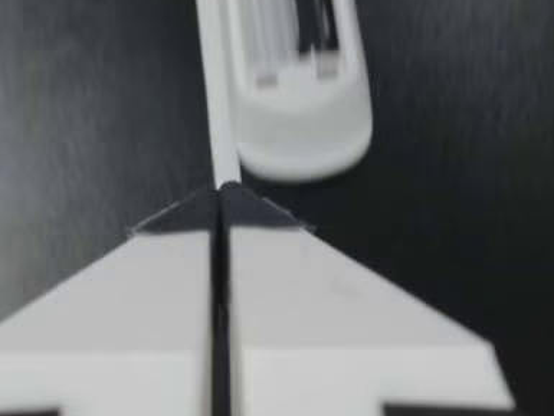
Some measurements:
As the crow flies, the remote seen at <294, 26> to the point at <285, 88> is 2.4 cm.
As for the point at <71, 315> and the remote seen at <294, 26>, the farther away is the remote seen at <294, 26>.
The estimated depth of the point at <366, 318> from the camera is 7.4 cm.
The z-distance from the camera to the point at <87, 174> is 31.6 cm.
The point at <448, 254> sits 30.9 cm from the camera.
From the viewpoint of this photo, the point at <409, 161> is 31.6 cm away.
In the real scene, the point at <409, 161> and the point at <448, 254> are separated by 3.4 cm, point to point.
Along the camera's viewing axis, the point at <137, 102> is 32.2 cm out.
